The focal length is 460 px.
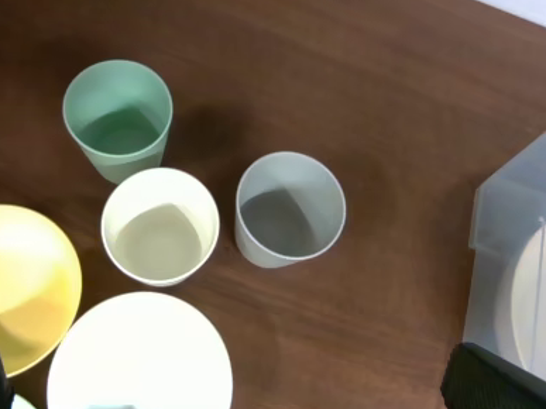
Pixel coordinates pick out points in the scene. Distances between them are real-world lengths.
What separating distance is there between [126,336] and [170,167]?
14.9 centimetres

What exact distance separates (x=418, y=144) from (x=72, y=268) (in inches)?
13.11

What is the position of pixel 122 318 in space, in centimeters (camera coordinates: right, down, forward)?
(-10.7, 8.1, 31.6)

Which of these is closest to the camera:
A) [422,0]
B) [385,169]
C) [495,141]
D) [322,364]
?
[322,364]

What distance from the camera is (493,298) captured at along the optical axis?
1.226ft

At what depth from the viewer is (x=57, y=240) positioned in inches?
12.59

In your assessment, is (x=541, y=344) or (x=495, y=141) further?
(x=495, y=141)

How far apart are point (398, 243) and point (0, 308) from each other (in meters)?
0.332

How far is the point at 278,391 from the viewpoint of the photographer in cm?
35.3

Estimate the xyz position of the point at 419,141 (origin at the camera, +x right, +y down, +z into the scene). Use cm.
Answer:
(14.1, -6.1, 45.9)

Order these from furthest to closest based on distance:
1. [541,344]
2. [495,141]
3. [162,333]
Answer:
1. [495,141]
2. [162,333]
3. [541,344]

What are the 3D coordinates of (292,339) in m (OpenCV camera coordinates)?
(0.015, 0.108, 0.369)

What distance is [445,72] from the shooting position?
0.495 m

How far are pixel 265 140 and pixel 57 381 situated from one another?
10.29 inches

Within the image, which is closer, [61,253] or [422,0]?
[61,253]

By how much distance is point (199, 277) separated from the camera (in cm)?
37.1

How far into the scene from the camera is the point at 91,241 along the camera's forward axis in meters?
0.362

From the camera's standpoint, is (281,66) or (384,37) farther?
(384,37)

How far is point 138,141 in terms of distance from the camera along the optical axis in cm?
39.2

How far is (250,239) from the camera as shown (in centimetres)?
30.5

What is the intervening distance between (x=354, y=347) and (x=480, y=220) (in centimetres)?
16.2

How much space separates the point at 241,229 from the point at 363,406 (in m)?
0.176

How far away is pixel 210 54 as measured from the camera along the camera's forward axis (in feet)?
1.469
